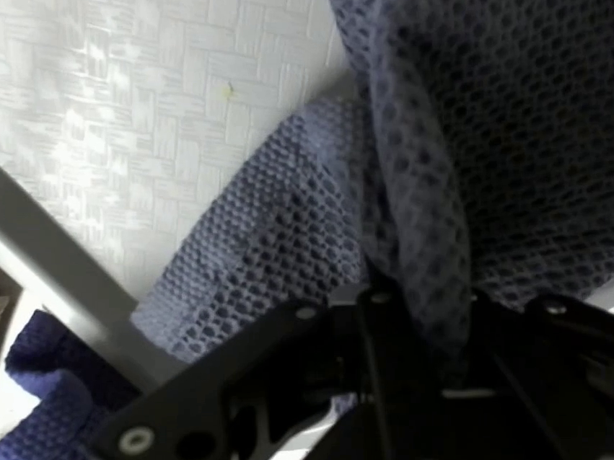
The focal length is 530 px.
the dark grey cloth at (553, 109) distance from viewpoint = 16.1 centimeters
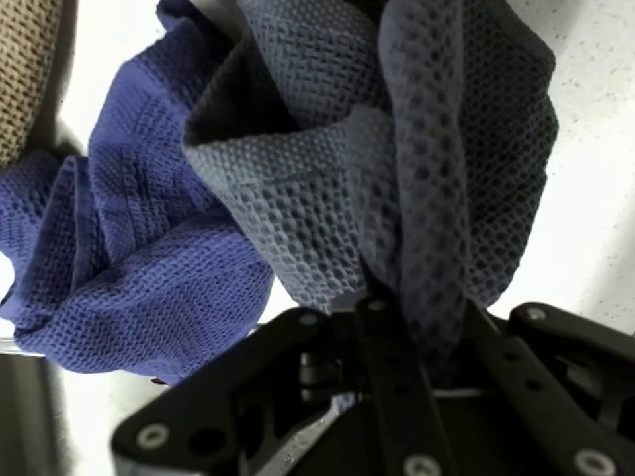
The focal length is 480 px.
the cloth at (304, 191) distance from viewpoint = 15.1 centimeters
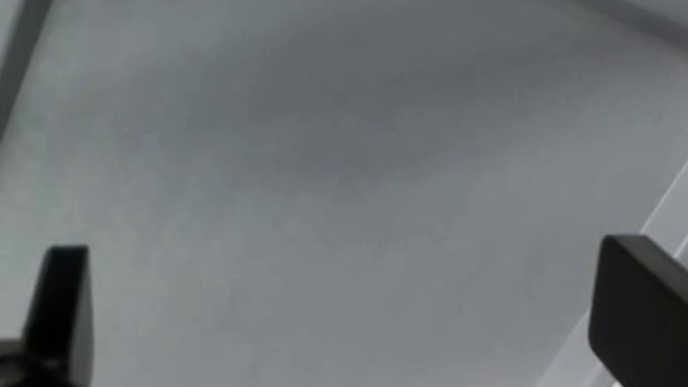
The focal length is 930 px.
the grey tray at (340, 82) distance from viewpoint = 37.0 centimeters
